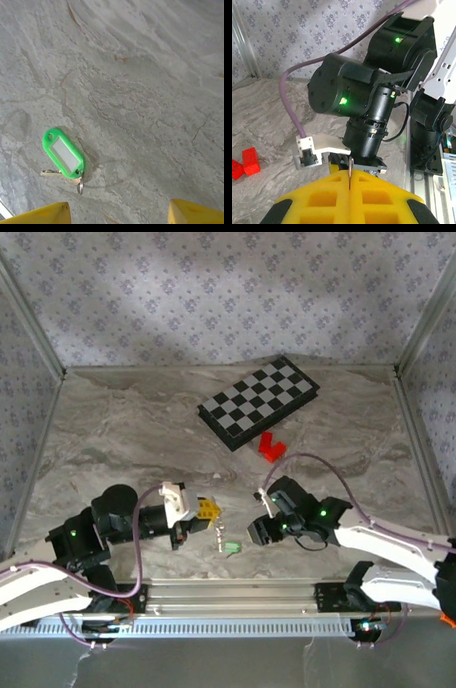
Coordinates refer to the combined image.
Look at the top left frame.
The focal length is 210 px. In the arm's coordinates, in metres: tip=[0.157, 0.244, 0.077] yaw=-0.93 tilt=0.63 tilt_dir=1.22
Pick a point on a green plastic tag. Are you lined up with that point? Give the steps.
Green plastic tag: pixel (63, 153)
Spot straight below the gripper: (151, 186)
Error right in the image ~ -0.071 m
Error up in the image ~ 0.023 m
Image right, in the arm's axes = (cos(yaw), sin(yaw)) = (cos(-0.93), sin(-0.93)) = (0.598, -0.802)
Image up, in the arm's axes = (-sin(yaw), cos(yaw)) = (0.802, 0.598)
Move = error right * image right + error up * image up = -0.071 * (0.598, -0.802) + 0.023 * (0.802, 0.598) = (-0.024, 0.071) m
Target = tip + move = (0.157, 0.244) + (-0.024, 0.071) = (0.133, 0.315) m
Distance to move = sqrt((-0.024)**2 + 0.071**2) = 0.075 m
Lined up (within 0.02 m)? 0.075 >= 0.02, so no
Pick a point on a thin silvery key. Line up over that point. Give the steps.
Thin silvery key: pixel (51, 172)
Spot straight below the gripper: (151, 186)
Error right in the image ~ -0.085 m
Error up in the image ~ 0.008 m
Image right, in the arm's axes = (cos(yaw), sin(yaw)) = (cos(-0.93), sin(-0.93)) = (0.598, -0.802)
Image up, in the arm's axes = (-sin(yaw), cos(yaw)) = (0.802, 0.598)
Move = error right * image right + error up * image up = -0.085 * (0.598, -0.802) + 0.008 * (0.802, 0.598) = (-0.044, 0.073) m
Target = tip + move = (0.157, 0.244) + (-0.044, 0.073) = (0.113, 0.317) m
Distance to move = sqrt((-0.044)**2 + 0.073**2) = 0.085 m
Lined up before the move (within 0.02 m)? 0.085 >= 0.02, so no
